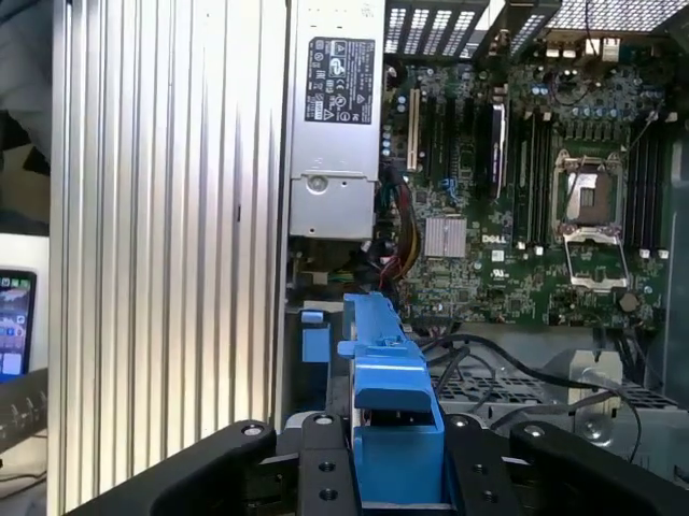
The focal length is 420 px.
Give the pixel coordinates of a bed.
not in frame

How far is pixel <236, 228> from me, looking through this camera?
48.9 cm

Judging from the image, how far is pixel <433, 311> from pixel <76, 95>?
48.0 cm

